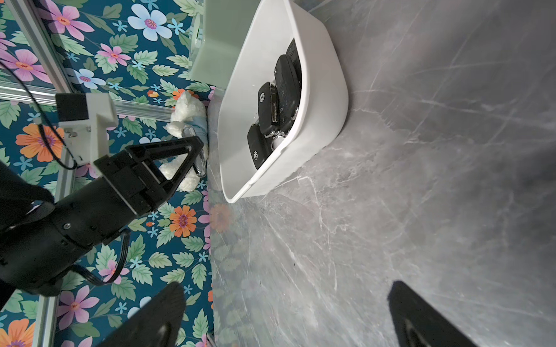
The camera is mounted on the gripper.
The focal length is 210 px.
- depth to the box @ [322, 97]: 17 centimetres
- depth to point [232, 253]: 50 centimetres
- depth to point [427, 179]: 14 centimetres
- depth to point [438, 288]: 14 centimetres
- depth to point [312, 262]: 24 centimetres
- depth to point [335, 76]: 18 centimetres
